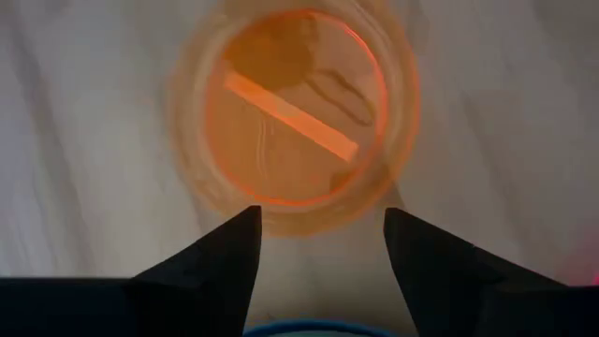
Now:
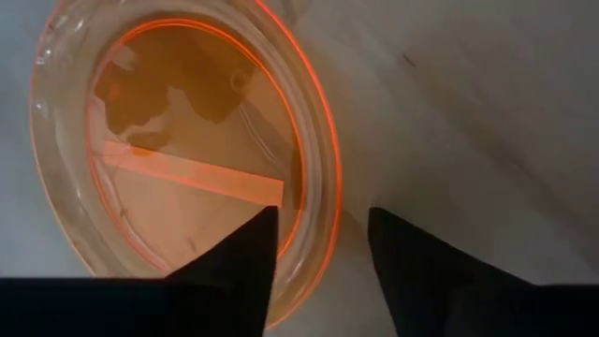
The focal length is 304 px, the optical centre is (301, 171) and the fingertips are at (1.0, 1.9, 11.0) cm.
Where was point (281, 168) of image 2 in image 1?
[361, 137]
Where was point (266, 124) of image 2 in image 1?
[364, 106]
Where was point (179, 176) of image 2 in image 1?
[281, 114]
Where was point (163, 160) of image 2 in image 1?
[271, 98]
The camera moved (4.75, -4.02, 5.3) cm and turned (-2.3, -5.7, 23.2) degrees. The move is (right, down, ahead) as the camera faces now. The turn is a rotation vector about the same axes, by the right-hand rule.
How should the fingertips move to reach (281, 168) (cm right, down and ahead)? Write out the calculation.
Same point in image 1: (361, 137)
Lens distortion: small
Corrected for the turn = (361, 137) rotated by (2.3, 5.7, -23.2) degrees = (371, 96)
Parallax in x = 371 - 281 = 90 px
Pixels from centre = 371 - 301 = 70 px
Depth = (focal length * move right - pixels from centre * move ahead) / parallax = (304 * 4.75 - 70 * 5.3) / 90 = (1444 - 371) / 90 = 1073 / 90 = 11.9 cm
Right of the camera = (x - centre x) * depth / focal length = (281 - 301) * 11.9 / 304 = -0.8 cm
Down from the camera = (y - centre y) * depth / focal length = (168 - 171) * 11.9 / 304 = -0.1 cm
Offset = (right, down, depth) - fingertips = (-0.8, -0.1, 11.9) - (1.0, 1.9, 11.0) = (-1.8, -2.0, 0.9) cm
Would closing now pinch that exact spot? no
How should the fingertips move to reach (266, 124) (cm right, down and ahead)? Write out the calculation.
Same point in image 1: (364, 106)
Lens distortion: small
Corrected for the turn = (364, 106) rotated by (2.3, 5.7, -23.2) degrees = (362, 65)
Parallax in x = 362 - 266 = 96 px
Pixels from centre = 362 - 301 = 61 px
Depth = (focal length * move right - pixels from centre * move ahead) / parallax = (304 * 4.75 - 61 * 5.3) / 96 = (1444 - 323.3) / 96 = 1120.7 / 96 = 11.7 cm
Right of the camera = (x - centre x) * depth / focal length = (266 - 301) * 11.7 / 304 = -1.3 cm
Down from the camera = (y - centre y) * depth / focal length = (124 - 171) * 11.7 / 304 = -1.8 cm
Offset = (right, down, depth) - fingertips = (-1.3, -1.8, 11.7) - (1.0, 1.9, 11.0) = (-2.3, -3.7, 0.7) cm
Would closing now pinch that exact spot? no
